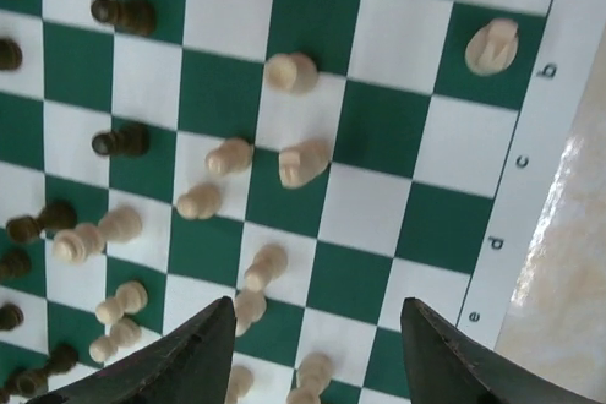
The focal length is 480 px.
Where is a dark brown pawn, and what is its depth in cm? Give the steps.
Pixel: (132, 15)
Opposite edges: (91, 14), (155, 17)
Size in pixels = √((155 - 91)² + (17 - 14)²) = 64 px
Real size ≈ 2.7 cm
Distance from the camera = focal length · real size / size in pixels = 480 · 2.7 / 64 = 20.2 cm
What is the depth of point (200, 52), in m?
0.21
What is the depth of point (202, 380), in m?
0.11
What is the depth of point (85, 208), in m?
0.25
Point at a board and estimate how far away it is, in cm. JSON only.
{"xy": [424, 207], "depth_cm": 21.5}
